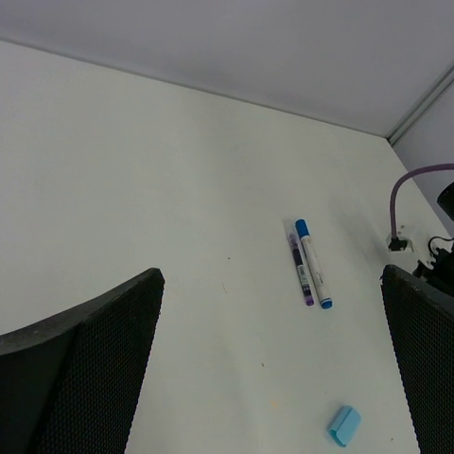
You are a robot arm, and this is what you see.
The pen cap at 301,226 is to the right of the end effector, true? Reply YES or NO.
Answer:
YES
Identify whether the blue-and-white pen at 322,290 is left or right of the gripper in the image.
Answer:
right
